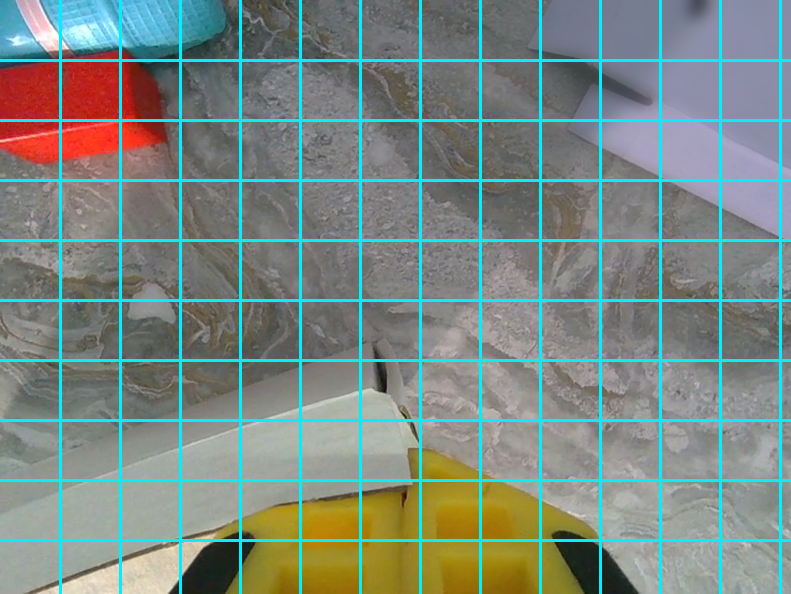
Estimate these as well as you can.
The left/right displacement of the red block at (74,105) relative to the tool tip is 130 mm left.
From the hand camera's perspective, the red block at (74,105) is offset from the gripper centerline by 60 mm up.
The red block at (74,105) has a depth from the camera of 192 mm.
